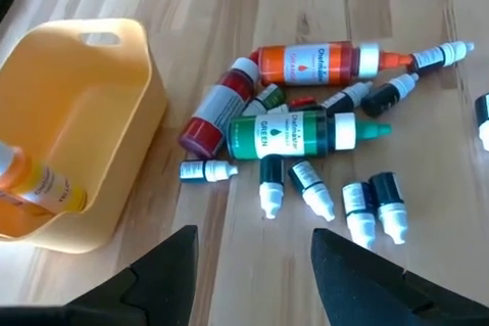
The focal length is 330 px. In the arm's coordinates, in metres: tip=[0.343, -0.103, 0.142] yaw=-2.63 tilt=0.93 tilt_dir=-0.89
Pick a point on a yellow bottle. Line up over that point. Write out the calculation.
Yellow bottle: at (14, 179)
Where the gripper would land: (291, 321)
Gap right in the image ≈ -0.189 m
Gap up in the image ≈ 0.092 m
Image right, in the arm's axes = (cos(yaw), sin(yaw)) = (cos(-2.63), sin(-2.63)) = (-0.872, -0.490)
Image up, in the arm's axes = (-sin(yaw), cos(yaw)) = (0.490, -0.872)
Move = gap right × image right + gap up × image up = -0.189 × (-0.872, -0.490) + 0.092 × (0.490, -0.872) = (0.210, 0.012) m
Goal = tip + move = (0.343, -0.103) + (0.210, 0.012) = (0.553, -0.091) m
Distance to move = √(0.210² + 0.012²) = 0.210 m
Lined up already (within 0.02 m)? 0.210 ≥ 0.02, so no
